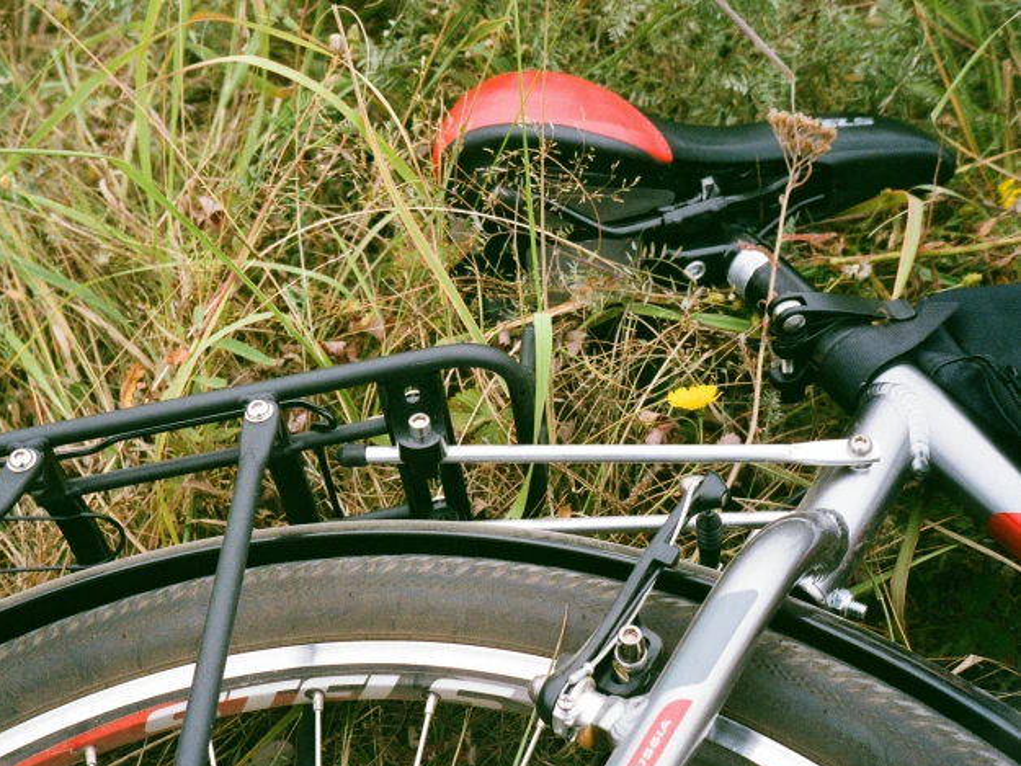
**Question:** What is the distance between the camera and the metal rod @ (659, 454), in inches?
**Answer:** approx. 22.5 inches

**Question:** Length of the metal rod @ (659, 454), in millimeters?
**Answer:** approx. 220 millimeters

